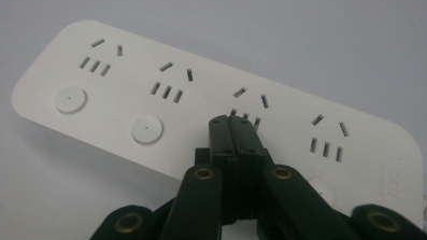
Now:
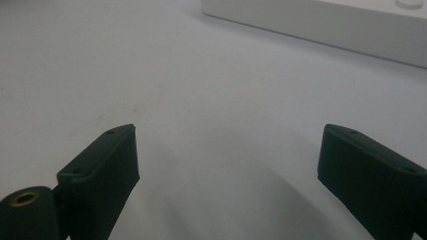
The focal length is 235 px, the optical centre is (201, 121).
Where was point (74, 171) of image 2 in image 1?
on the gripper
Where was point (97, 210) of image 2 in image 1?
on the gripper
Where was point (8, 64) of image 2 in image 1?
out of view
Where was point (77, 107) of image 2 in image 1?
out of view
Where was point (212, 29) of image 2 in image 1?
[58, 175]
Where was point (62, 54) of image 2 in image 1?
out of view
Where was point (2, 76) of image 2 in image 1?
out of view
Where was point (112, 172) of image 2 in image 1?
on the gripper
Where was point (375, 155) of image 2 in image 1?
on the gripper
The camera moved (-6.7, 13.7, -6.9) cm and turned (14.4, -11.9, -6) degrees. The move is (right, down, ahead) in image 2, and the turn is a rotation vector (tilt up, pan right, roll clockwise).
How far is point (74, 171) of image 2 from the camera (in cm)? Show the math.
In image 1: it moves with the camera, so can't triangulate
Estimated depth ≈ 6.2 cm
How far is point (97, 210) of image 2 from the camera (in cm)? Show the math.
In image 1: it moves with the camera, so can't triangulate
Estimated depth ≈ 6.2 cm
